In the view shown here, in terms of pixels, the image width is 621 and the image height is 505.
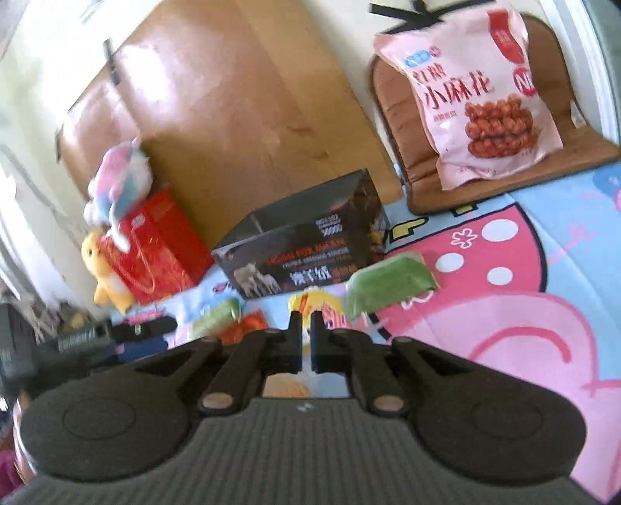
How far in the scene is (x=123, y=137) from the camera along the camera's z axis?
0.53 m

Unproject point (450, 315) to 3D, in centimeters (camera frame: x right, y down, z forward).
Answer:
(11.3, 5.1, 19.9)

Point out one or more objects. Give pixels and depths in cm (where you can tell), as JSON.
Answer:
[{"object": "green packet", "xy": [388, 284], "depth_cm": 25.1}, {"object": "black box", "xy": [303, 249], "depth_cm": 31.4}, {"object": "yellow packet", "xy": [316, 305]}]

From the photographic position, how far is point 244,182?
53.3 centimetres

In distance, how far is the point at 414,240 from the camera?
0.32 meters

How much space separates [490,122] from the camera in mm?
280

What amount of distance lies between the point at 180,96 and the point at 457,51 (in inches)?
18.52

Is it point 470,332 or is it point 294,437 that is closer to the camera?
point 294,437

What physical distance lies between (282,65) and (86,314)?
33.46 inches

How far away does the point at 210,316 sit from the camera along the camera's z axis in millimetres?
357

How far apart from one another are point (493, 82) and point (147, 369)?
0.41 metres

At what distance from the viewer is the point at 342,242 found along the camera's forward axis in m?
0.30

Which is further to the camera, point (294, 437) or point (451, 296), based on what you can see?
point (451, 296)

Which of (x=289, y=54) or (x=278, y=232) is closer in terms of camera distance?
(x=278, y=232)

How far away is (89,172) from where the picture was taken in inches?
23.96

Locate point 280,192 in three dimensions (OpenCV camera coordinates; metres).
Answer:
(-0.043, -0.106, 0.531)

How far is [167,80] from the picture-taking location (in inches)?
17.42
